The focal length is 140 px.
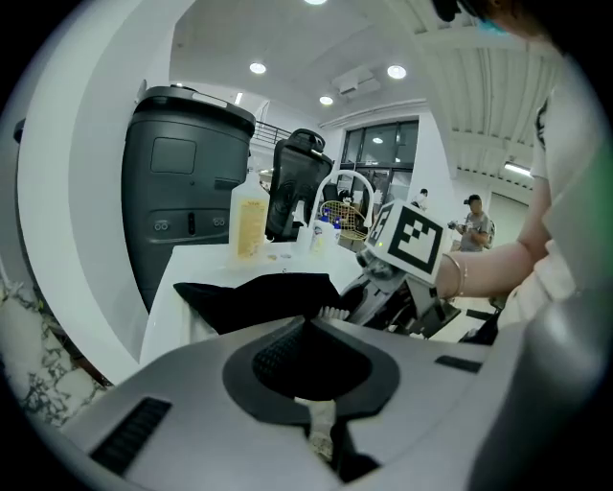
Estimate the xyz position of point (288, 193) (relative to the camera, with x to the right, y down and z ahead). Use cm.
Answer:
(-12.5, -38.0, 101.6)

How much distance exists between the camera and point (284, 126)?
520.0 centimetres

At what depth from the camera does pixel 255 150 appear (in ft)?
15.806

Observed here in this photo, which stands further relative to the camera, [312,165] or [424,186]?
[424,186]

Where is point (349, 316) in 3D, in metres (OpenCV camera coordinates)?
(0.047, 0.078, 0.145)

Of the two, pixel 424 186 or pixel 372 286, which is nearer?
pixel 372 286

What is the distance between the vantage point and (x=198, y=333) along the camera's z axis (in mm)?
178

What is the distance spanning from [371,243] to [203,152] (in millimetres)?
634

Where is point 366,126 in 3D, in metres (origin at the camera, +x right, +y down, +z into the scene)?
(2.392, -4.731, 4.531)

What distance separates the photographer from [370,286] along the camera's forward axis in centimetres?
16.0

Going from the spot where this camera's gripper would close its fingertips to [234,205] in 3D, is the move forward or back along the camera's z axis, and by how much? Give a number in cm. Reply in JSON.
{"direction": "forward", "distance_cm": 23.7}

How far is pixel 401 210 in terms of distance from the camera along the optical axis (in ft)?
0.404

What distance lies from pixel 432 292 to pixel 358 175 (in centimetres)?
45.8

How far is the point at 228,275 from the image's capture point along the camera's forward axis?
1.231ft

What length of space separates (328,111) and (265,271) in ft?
23.875

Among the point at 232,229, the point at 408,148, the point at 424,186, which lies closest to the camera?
the point at 232,229

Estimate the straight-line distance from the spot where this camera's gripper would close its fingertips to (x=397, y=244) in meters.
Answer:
0.093

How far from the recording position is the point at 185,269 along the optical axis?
0.311 metres

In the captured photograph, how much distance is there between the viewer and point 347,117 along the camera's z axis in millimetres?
4540

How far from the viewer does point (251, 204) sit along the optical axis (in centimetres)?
36.1

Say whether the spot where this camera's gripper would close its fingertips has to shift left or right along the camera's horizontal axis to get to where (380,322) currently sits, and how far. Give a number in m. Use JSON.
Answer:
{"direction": "right", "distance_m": 0.066}

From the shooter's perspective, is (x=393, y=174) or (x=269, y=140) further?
(x=269, y=140)

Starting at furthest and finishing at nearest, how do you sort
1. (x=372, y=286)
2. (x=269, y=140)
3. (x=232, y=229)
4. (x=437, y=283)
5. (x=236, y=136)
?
(x=269, y=140)
(x=236, y=136)
(x=232, y=229)
(x=372, y=286)
(x=437, y=283)

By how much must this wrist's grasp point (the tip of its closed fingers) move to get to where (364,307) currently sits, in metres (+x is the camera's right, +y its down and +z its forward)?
(0.052, 0.011, 0.027)

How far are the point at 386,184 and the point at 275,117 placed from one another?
523.4cm

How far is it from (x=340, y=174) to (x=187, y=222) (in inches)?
23.80

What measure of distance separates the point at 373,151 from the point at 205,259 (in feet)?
20.891
